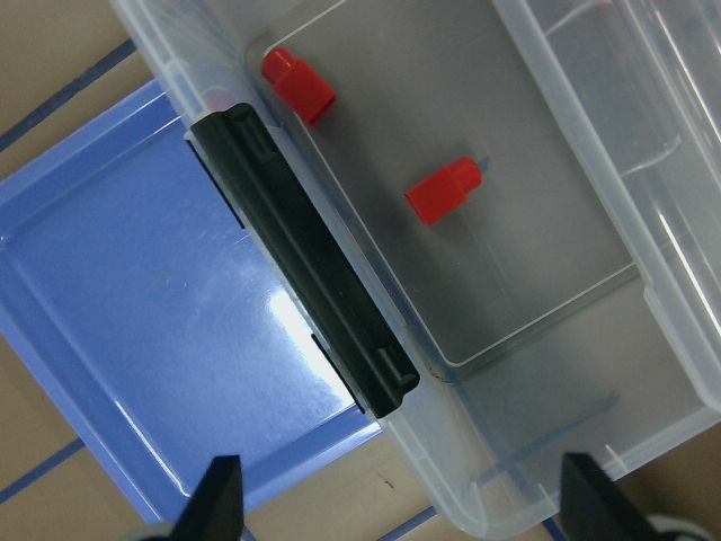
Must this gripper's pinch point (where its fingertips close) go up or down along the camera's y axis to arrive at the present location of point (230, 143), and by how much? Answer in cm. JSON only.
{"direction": "up", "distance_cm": 12.1}

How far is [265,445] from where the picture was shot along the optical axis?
18.34 inches

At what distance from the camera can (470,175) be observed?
40.2cm

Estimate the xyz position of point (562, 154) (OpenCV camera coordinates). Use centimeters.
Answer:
(16.3, -9.5, 43.0)

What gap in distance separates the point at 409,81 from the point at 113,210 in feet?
0.869

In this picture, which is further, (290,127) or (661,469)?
(661,469)

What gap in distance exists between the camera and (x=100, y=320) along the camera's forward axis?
17.53 inches

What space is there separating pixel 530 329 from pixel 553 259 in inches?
2.50

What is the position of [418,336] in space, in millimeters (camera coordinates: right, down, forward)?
(46, 57, 450)

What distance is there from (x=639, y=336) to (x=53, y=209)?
0.509 m

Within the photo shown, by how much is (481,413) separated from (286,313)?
19.3 centimetres

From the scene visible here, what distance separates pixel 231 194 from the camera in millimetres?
272

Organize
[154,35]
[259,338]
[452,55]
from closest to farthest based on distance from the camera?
1. [154,35]
2. [452,55]
3. [259,338]

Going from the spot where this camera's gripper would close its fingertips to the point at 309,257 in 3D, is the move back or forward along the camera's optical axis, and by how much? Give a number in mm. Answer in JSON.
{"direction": "forward", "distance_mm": 109}

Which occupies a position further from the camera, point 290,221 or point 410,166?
point 410,166

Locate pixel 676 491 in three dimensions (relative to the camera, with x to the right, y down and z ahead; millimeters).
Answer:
(286, 204, 477)

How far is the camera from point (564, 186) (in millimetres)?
434

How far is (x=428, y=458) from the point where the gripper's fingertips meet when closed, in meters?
0.136

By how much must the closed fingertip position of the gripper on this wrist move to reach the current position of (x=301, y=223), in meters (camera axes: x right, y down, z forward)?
(-0.045, -0.082, 0.109)

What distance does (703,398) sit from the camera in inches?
11.86

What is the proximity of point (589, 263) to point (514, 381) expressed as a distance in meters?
0.121

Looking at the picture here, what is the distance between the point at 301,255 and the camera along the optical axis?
268mm

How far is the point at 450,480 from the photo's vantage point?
11.49 inches

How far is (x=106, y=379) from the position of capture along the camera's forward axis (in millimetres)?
454

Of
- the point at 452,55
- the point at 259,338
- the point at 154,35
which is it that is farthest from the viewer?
the point at 259,338

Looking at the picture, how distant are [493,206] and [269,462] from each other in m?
0.296
